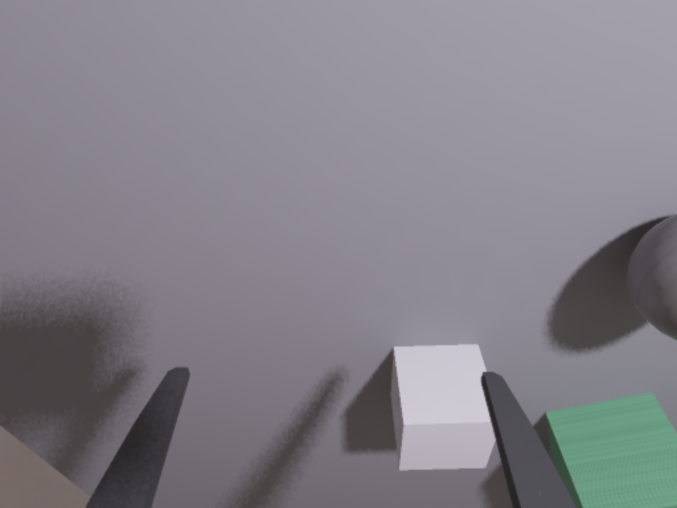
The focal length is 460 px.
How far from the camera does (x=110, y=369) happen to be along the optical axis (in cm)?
24.6

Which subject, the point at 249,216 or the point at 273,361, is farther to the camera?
the point at 273,361

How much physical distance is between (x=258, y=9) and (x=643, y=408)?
0.926ft

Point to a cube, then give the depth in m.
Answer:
[615,453], 0.248 m

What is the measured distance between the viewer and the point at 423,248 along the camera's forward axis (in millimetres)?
194

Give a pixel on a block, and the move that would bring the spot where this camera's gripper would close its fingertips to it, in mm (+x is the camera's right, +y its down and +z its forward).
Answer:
[440, 408], offset (48, 35, 74)

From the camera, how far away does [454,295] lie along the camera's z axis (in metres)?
0.213

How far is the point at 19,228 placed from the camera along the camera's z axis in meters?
0.186

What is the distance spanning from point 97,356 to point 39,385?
0.048 meters

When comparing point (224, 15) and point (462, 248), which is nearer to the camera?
point (224, 15)

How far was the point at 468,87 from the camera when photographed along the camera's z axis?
5.95 inches

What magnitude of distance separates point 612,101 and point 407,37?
74 mm

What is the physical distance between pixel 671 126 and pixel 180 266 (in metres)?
0.196

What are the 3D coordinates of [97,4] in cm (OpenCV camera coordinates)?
(-7.1, -7.3, 13.4)

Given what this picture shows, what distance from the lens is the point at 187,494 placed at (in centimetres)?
34.5

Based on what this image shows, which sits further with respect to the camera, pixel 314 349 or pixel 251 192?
pixel 314 349

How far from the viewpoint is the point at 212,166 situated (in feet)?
0.553

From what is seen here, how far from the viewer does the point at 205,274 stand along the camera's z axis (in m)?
0.203

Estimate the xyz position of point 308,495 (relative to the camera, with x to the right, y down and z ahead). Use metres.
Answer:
(-0.023, 0.184, 0.348)
